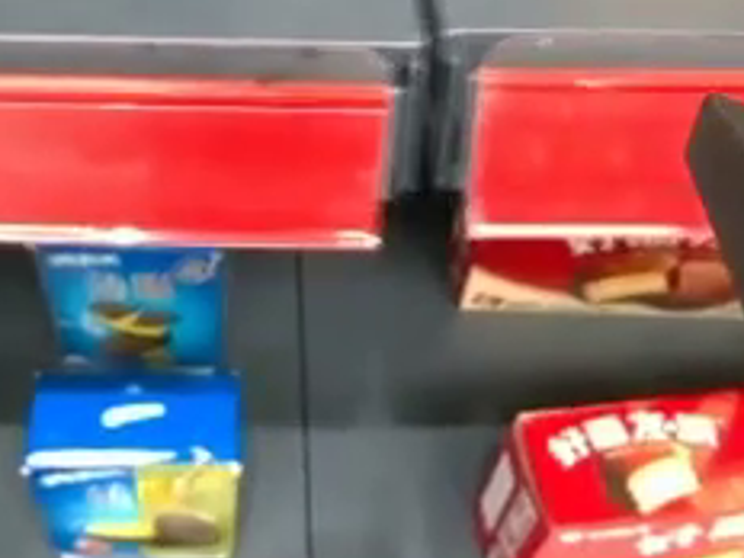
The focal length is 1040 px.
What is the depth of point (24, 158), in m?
0.237
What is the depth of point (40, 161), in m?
0.237
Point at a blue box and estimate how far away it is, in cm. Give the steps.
Position in the image: (129, 466)
Endpoints: (24, 466), (242, 466)
Span in the image = 242 - 24 = 218 px
Physical span ≈ 9.8 cm
Distance = focal length * physical span / span in the image = 1040 * 9.8 / 218 = 46.8 cm
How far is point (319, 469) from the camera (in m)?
0.587
